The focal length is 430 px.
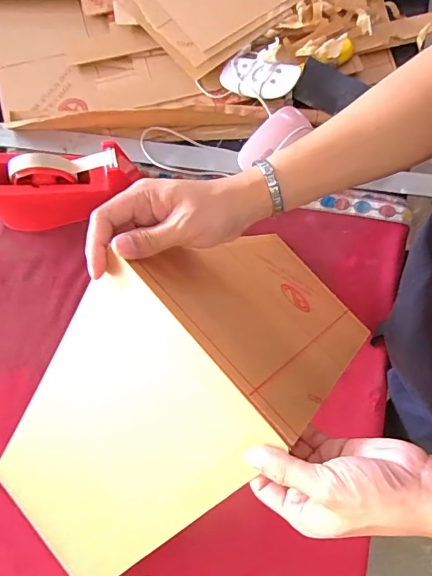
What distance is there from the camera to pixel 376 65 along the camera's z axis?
0.701m

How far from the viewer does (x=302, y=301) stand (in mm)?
506

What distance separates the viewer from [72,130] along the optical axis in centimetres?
69.9

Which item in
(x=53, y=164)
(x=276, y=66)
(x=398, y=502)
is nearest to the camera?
(x=398, y=502)

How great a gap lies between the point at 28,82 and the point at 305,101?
46.6 centimetres

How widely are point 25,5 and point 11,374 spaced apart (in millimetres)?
604

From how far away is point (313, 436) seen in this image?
1.083ft

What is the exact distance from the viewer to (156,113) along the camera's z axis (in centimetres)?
67.4

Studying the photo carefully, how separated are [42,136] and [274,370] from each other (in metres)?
0.552

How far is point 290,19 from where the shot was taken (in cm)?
70.3

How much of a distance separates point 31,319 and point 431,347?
525 mm

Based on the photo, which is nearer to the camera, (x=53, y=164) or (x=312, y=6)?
(x=53, y=164)

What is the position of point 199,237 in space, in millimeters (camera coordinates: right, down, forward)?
(-11, -39, 350)

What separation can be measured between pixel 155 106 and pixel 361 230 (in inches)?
14.56

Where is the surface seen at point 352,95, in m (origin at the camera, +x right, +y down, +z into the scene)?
(0.220, -0.301, 0.680)

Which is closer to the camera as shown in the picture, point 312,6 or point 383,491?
point 383,491

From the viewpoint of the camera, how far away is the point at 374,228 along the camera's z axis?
625 millimetres

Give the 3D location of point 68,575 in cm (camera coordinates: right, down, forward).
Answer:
(-18.6, 36.8, 54.3)

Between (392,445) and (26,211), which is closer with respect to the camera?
(392,445)

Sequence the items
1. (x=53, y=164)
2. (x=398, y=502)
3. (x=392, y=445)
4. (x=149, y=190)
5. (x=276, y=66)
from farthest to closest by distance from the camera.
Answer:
1. (x=276, y=66)
2. (x=53, y=164)
3. (x=149, y=190)
4. (x=392, y=445)
5. (x=398, y=502)

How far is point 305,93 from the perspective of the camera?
674 mm

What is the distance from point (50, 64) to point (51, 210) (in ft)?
0.970

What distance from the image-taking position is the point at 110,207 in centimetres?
34.0
